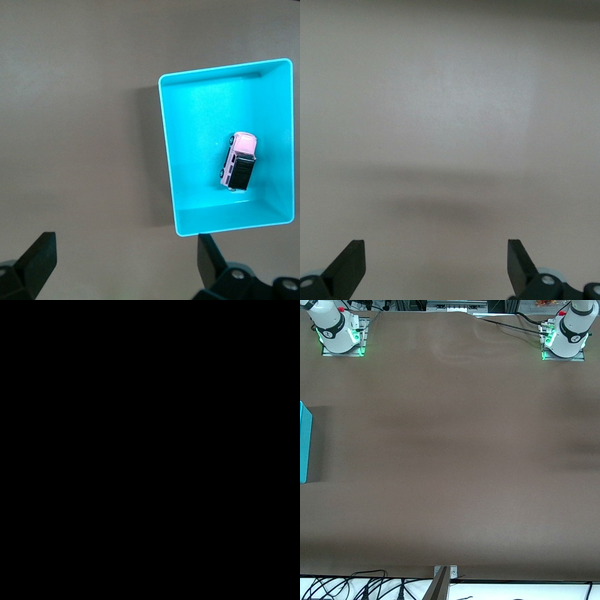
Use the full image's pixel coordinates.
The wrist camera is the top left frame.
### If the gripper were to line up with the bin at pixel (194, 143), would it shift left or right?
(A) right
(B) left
(A)

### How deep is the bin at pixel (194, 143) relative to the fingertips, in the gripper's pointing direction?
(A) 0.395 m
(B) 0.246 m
(A)

